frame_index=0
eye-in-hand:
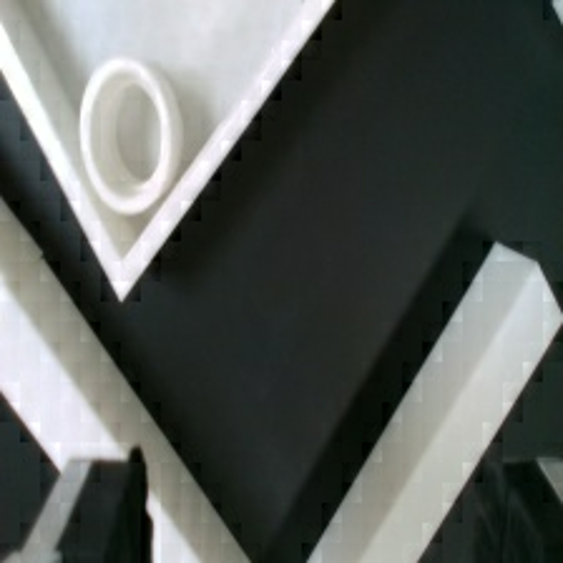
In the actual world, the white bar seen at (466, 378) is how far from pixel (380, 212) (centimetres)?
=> about 5.6 centimetres
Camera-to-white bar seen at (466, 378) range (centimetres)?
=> about 17.3 centimetres
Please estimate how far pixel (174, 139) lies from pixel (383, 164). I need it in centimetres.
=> about 9.5 centimetres
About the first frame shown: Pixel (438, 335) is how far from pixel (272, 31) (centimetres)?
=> about 11.6 centimetres
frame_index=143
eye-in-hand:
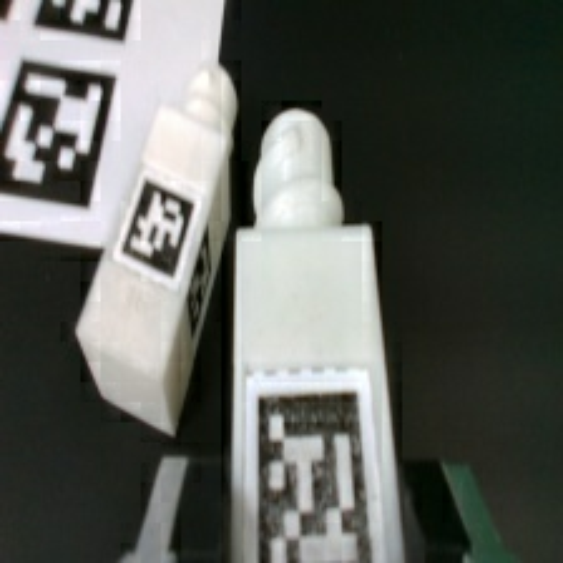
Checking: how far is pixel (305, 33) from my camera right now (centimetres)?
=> about 23.0 centimetres
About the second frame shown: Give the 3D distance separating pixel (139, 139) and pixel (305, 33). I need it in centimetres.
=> about 9.9 centimetres
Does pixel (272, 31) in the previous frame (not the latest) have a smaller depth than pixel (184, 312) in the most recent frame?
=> no
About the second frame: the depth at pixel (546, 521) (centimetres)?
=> about 15.7 centimetres
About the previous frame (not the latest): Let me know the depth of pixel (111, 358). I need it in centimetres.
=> about 18.5 centimetres
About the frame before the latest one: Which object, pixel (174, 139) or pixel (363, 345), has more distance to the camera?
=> pixel (363, 345)
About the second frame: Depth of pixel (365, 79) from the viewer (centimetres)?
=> about 22.3 centimetres
